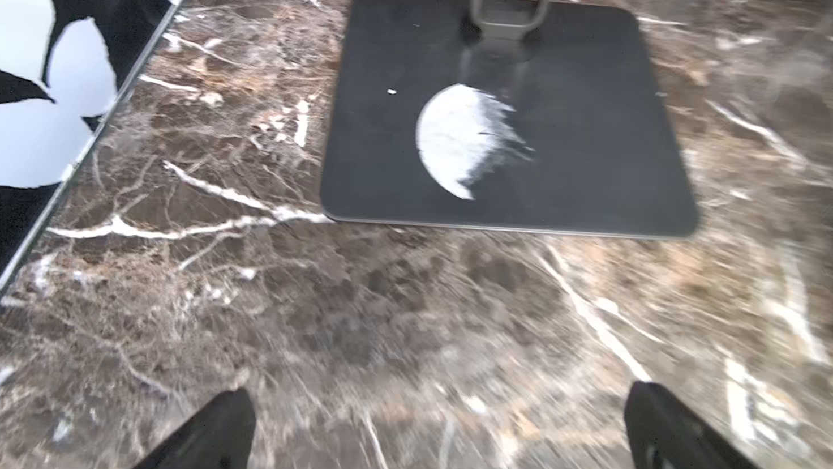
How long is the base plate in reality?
About 25.2 cm.
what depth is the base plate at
About 27.3 cm.
